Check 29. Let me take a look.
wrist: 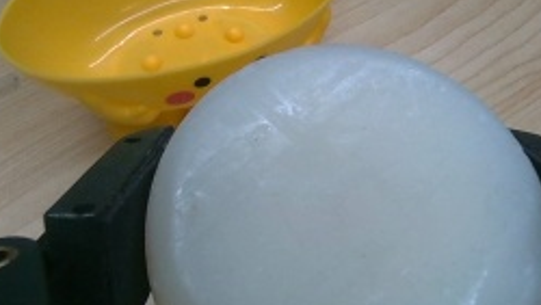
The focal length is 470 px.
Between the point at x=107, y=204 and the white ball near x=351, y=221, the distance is 36 mm.
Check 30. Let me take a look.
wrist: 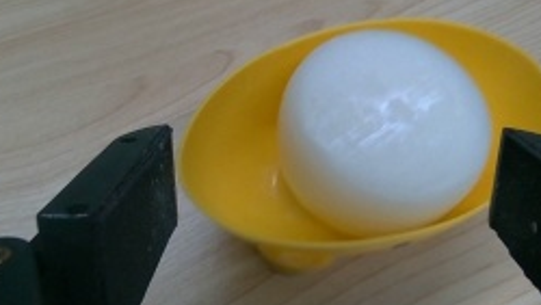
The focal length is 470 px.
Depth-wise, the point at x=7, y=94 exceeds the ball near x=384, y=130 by 73 mm.
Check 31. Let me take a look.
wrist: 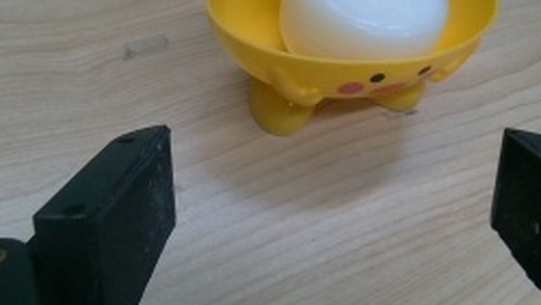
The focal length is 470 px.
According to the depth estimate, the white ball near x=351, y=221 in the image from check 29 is 68 mm from the camera.
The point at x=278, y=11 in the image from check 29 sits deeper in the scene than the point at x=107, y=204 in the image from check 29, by 131 mm.
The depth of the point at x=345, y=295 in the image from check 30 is 176 mm.
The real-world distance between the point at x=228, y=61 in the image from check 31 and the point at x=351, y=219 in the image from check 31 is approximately 95 mm.
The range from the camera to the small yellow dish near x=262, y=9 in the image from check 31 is 197 mm.
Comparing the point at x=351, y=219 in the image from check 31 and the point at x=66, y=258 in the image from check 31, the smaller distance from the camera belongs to the point at x=66, y=258 in the image from check 31.
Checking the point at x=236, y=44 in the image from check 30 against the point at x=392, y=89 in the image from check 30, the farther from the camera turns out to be the point at x=236, y=44 in the image from check 30.
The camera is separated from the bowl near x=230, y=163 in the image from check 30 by 156 mm.
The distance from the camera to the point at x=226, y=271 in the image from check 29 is 68 mm.
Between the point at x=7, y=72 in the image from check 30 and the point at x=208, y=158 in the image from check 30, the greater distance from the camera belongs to the point at x=7, y=72 in the image from check 30.
